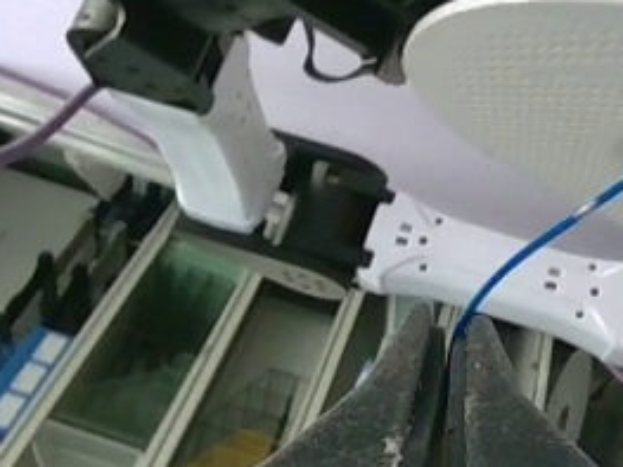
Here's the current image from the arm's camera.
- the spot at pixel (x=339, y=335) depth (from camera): 2853 millimeters.
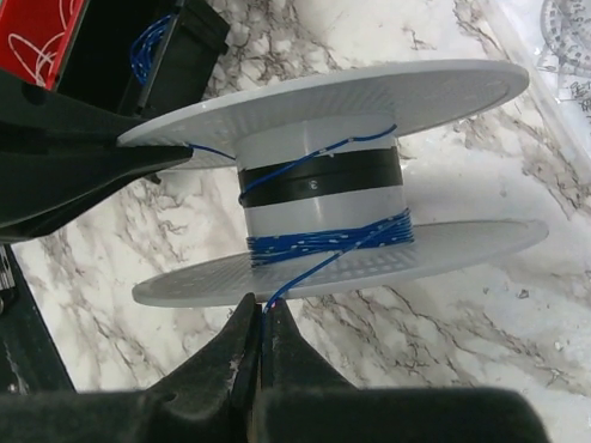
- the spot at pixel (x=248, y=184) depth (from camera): 219 millimeters.
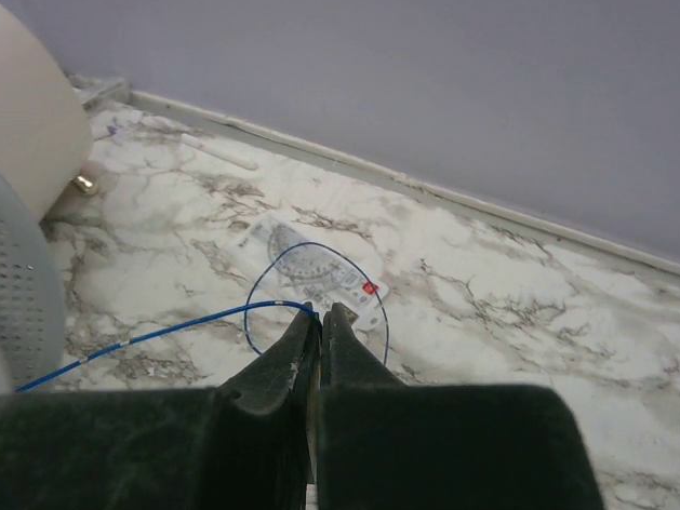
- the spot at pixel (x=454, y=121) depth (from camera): 451 millimeters.
